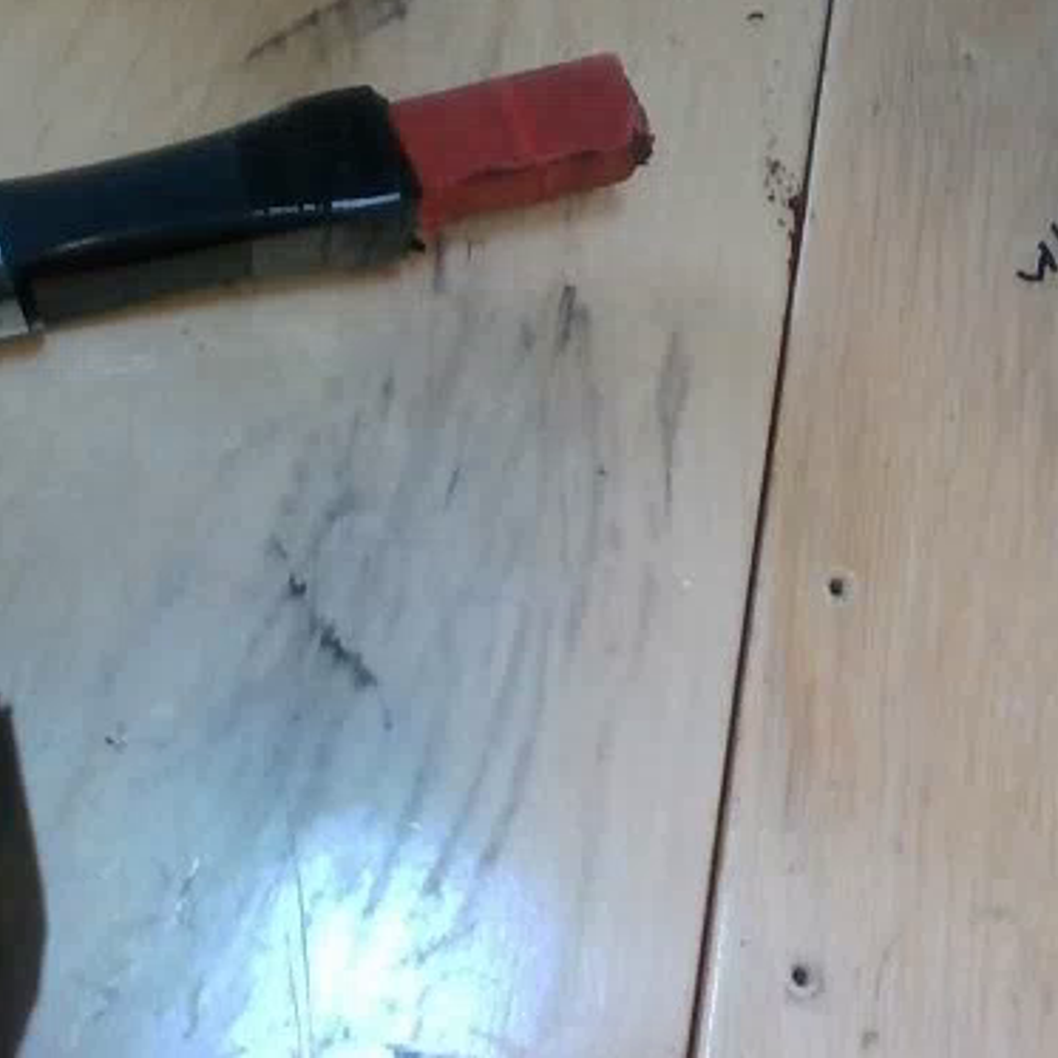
- I'd like to know the width of the dark handle at column 302, row 191. (Unit: mm) A rough figure will do. Digits only.
= 25
- Sanity check: how long is the dark handle at column 302, row 191 really (mm)? A rough figure will do. Digits only.
= 71
